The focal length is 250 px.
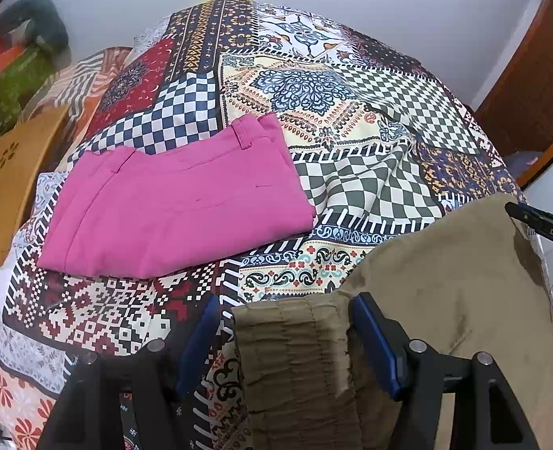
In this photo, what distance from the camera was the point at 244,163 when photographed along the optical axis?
8.63 inches

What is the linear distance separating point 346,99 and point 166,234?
0.234 m

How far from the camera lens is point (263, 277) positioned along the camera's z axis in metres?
0.153

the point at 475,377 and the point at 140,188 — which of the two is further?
the point at 140,188

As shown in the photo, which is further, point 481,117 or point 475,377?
point 481,117

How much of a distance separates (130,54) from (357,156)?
57.8 centimetres

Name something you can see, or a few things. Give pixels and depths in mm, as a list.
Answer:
- patchwork bedspread (326, 96): 255 mm

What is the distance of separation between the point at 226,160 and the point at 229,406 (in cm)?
20.2

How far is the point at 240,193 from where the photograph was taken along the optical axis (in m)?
0.192

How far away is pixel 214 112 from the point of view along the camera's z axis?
0.883 ft

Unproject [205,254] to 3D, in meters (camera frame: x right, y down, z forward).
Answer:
(-0.050, 0.020, 0.169)

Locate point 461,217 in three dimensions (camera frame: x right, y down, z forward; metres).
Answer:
(0.164, -0.008, 0.175)

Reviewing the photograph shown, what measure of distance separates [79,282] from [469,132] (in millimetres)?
607

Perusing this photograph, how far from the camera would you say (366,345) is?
0.278 feet

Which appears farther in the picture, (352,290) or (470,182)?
(470,182)

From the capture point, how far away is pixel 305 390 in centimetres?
9.1

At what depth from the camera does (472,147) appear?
1.041 ft

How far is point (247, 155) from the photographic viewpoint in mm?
224
